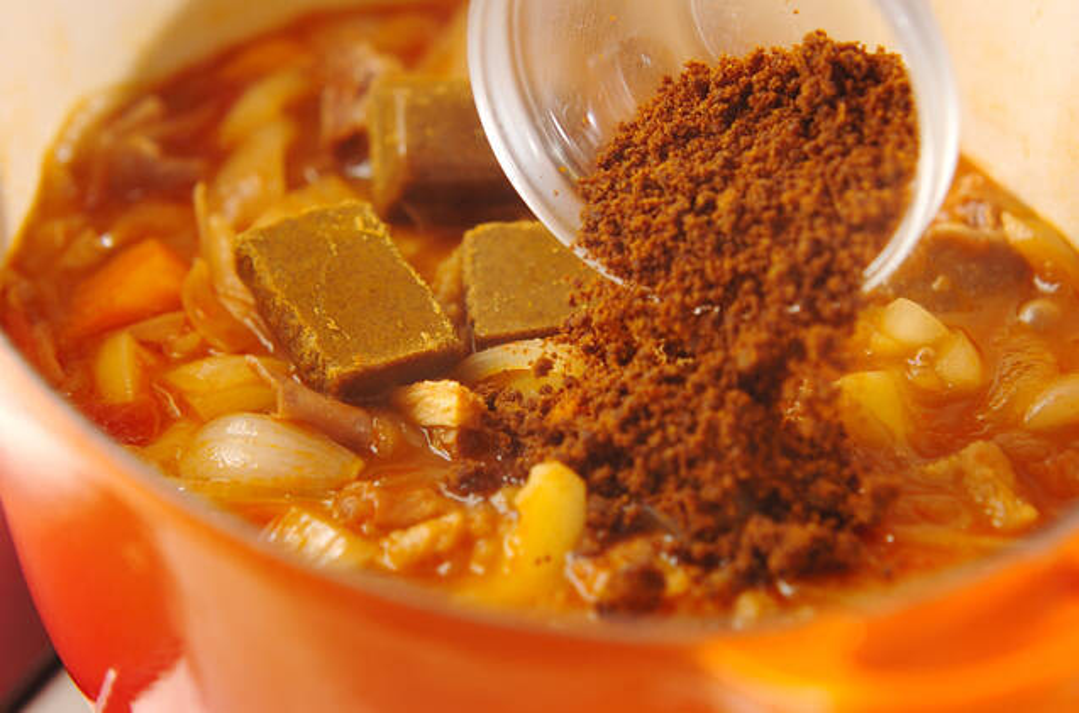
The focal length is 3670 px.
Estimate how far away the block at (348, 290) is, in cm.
66.0
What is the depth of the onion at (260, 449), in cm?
63.5
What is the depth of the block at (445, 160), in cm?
69.5
